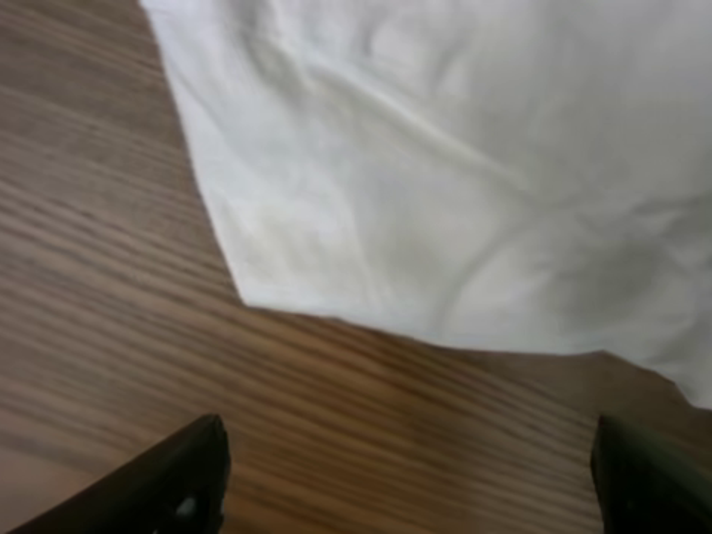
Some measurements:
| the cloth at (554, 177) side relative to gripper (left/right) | Right. |
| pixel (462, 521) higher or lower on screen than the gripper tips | Lower. |
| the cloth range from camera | 5.7 inches. |
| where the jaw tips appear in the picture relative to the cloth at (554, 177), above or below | Below. |
